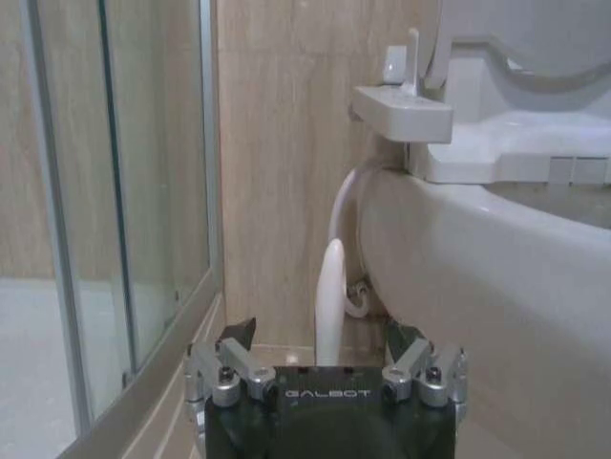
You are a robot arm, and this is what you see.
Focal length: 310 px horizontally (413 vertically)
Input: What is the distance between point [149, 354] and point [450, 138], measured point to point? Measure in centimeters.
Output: 53.9 centimeters
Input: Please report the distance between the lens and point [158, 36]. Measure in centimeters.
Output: 58.8 centimeters
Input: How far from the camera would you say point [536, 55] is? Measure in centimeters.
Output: 43.7 centimeters
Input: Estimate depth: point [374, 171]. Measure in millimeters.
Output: 586 millimeters
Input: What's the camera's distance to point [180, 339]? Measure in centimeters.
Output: 64.8 centimeters
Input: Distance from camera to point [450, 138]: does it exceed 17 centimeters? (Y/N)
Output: Y
